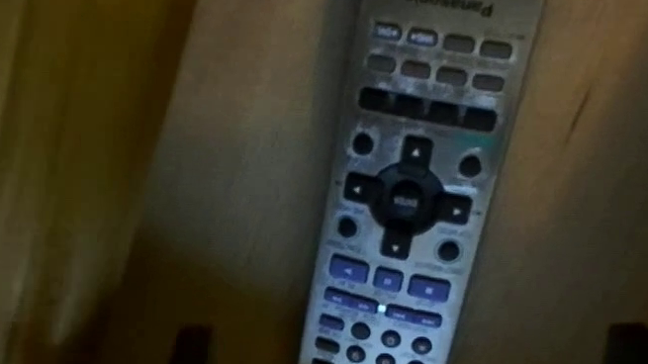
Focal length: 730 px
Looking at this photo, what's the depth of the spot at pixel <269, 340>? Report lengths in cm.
26.7 cm
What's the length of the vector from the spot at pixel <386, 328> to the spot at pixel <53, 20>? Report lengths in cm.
16.7 cm
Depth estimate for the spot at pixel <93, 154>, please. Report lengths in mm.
103 mm
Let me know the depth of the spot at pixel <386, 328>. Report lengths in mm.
236 mm
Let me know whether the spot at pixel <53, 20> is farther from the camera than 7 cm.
yep
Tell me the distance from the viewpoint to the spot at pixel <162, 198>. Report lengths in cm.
26.4 cm
